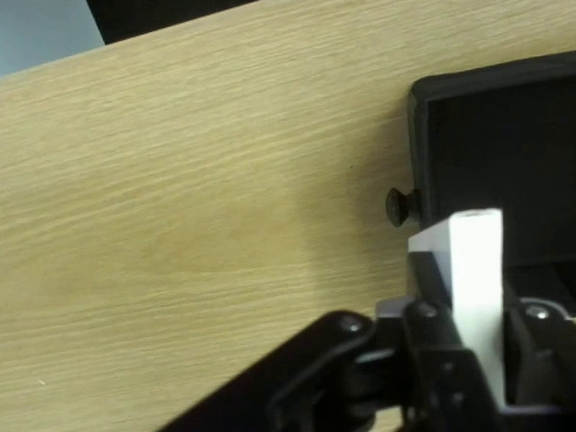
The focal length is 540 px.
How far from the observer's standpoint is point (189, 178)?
368 millimetres

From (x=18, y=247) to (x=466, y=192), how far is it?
313 mm

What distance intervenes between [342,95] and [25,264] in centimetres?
25.6

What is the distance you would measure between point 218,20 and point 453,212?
188 mm

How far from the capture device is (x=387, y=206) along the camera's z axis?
345 mm

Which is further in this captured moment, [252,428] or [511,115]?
[511,115]

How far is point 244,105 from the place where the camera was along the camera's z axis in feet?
1.13

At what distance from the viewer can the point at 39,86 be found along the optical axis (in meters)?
0.36

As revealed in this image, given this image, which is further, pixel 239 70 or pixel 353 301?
pixel 353 301

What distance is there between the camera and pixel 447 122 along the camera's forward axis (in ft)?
1.06

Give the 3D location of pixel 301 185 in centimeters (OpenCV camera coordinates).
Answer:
(0.9, -2.0, 35.7)

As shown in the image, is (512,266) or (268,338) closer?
(512,266)

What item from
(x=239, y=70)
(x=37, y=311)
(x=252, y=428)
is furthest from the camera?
(x=37, y=311)

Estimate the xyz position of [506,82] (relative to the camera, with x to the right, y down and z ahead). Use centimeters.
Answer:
(11.3, -7.0, 26.8)

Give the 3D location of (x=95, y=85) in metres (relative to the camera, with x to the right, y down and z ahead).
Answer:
(-0.119, -0.081, 0.355)

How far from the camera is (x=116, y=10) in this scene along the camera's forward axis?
1.11 meters

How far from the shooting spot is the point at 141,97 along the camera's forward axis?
353mm

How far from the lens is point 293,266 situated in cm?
38.0

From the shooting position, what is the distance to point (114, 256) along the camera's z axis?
0.40m

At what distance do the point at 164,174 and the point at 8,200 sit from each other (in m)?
0.11

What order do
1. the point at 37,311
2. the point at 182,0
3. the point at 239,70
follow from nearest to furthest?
the point at 239,70 → the point at 37,311 → the point at 182,0

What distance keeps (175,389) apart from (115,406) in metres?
0.05

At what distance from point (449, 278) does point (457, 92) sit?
0.538ft
